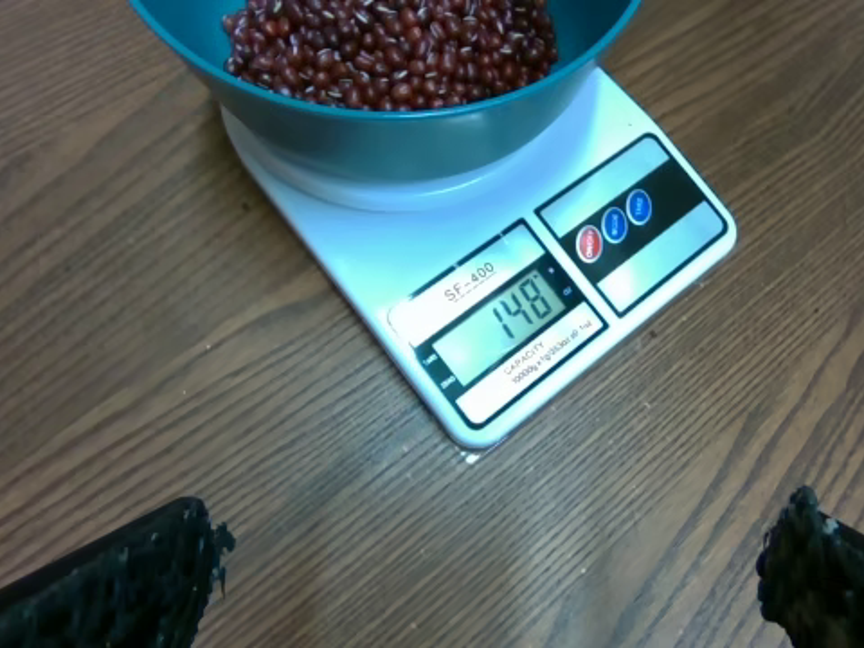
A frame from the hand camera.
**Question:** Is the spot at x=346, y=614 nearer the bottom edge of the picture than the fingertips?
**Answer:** yes

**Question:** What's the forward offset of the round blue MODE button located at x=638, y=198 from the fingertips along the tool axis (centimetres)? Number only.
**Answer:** 17.4

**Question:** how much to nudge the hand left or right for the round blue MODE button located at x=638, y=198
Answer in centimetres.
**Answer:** right 5.7

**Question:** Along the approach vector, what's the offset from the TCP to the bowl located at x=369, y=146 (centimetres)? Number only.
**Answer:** 10.4

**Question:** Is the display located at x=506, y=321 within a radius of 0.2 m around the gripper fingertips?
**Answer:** yes

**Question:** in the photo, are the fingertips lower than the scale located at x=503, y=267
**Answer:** yes

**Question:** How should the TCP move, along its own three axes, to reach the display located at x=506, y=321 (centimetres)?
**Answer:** right 0.2 / down 2.5 / forward 13.2

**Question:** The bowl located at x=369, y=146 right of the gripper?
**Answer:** no

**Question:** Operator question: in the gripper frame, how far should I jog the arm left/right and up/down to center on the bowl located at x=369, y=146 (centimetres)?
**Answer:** left 3.8 / up 4.4

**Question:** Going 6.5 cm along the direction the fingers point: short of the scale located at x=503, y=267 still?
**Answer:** yes

